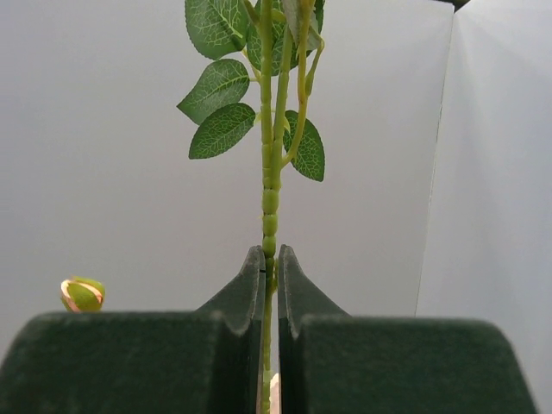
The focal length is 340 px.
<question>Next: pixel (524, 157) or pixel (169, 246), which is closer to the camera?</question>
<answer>pixel (524, 157)</answer>
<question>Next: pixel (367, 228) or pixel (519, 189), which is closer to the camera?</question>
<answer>pixel (519, 189)</answer>
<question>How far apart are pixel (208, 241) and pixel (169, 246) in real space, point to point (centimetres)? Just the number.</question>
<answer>6</answer>
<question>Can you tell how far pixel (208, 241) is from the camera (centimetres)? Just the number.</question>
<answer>58</answer>
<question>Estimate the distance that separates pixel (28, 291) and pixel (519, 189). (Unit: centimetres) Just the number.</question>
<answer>74</answer>
